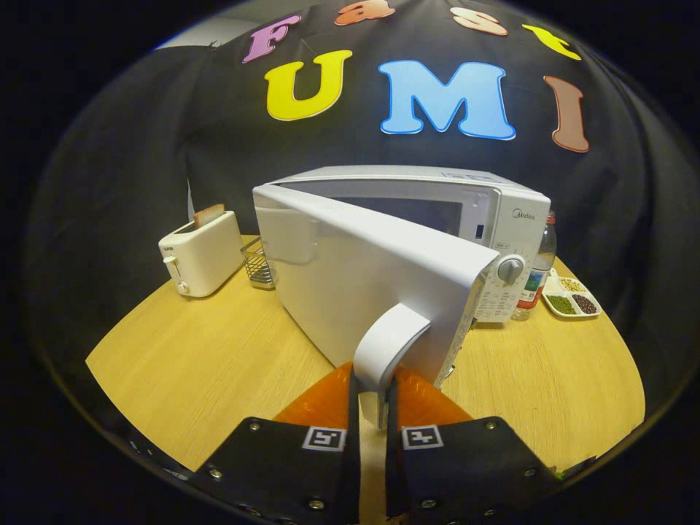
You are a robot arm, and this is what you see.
- How much more distant than the microwave at (484, 208) is the light wooden table at (207, 356)? Report lengths in millimeters. No need to be exact.
= 75
- Give me the direct distance from the white toaster at (201, 253) to the light wooden table at (207, 356). Report lengths in millimeters. No need to be exact.
= 267
- Out of the plastic bottle at (540, 271) and the little divided tray at (572, 299), which is closer in?
= plastic bottle
- Who's closer to the camera, the white toaster at (201, 253) or the point at (546, 414)?
= point at (546, 414)
- Estimate the distance between the camera and the point at (566, 271). Report lengths in millimeters. No need to be exact.
= 434
- I'm checking: the point at (303, 374) further than 130 mm from the camera? Answer yes or no.
= Yes.
- Work out how far the door at (367, 292) is from the camera's viewpoint. Report lengths in millimeters. No need to be exact.
= 148
